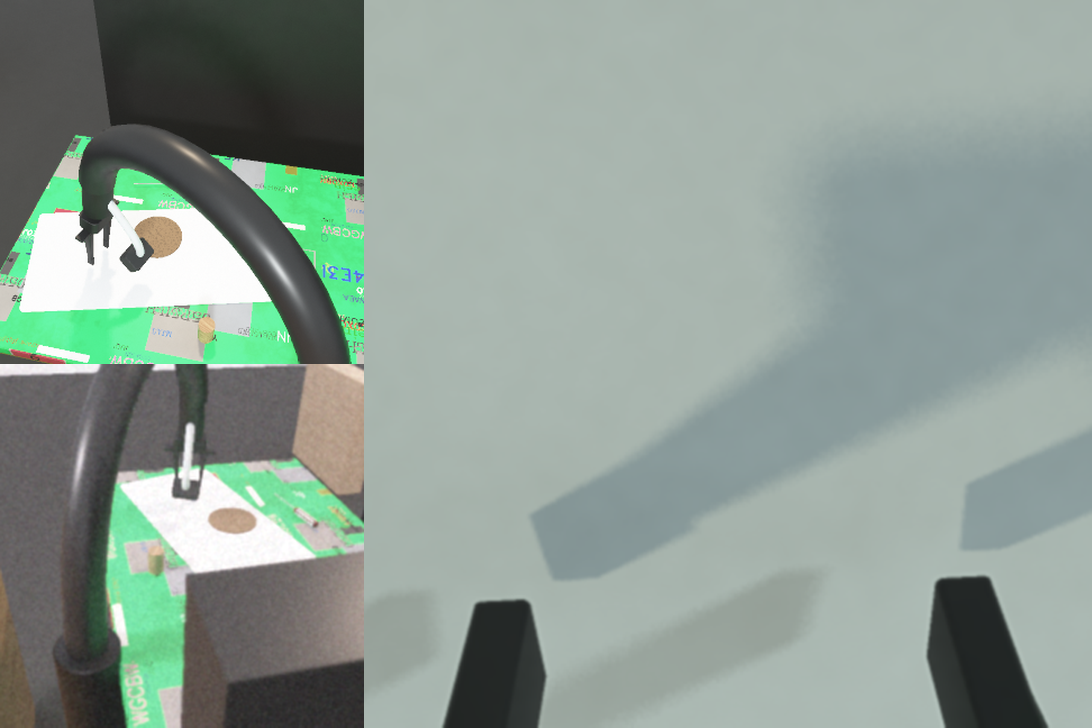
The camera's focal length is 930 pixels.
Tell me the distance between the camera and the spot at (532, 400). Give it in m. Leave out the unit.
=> 0.085
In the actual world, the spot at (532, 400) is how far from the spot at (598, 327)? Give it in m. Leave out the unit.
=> 0.011
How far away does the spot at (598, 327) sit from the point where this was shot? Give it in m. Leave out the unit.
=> 0.080
